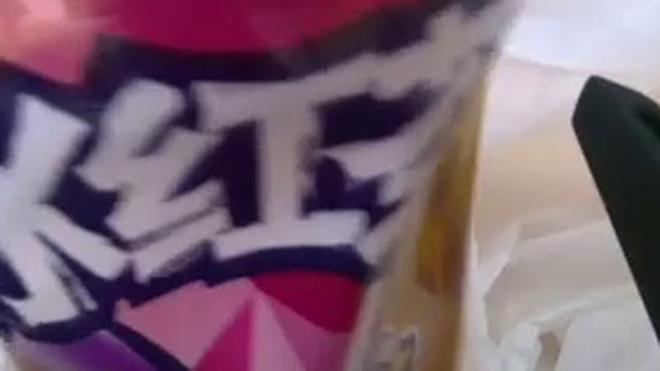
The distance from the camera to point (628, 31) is 15.5 centimetres.
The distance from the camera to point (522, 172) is 17.2 centimetres.
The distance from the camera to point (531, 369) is 16.2 centimetres.
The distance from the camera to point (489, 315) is 17.1 centimetres.
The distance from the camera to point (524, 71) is 16.6 centimetres.
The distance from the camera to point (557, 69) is 16.2 centimetres.
